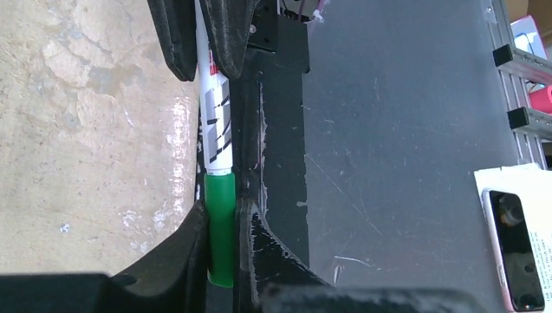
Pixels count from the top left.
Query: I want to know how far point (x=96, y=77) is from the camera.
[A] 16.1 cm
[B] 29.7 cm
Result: B
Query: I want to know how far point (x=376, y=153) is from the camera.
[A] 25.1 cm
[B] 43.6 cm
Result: B
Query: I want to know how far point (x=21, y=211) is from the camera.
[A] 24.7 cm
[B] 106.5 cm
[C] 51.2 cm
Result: A
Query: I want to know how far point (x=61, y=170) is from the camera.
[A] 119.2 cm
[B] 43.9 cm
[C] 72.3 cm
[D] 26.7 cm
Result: D
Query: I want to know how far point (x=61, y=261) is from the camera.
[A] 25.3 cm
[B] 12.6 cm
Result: A
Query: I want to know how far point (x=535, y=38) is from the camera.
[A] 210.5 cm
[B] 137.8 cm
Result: B
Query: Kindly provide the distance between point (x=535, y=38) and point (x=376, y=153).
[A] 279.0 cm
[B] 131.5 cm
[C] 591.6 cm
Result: B
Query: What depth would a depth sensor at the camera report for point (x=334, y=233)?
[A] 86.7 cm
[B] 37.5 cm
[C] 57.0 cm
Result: B
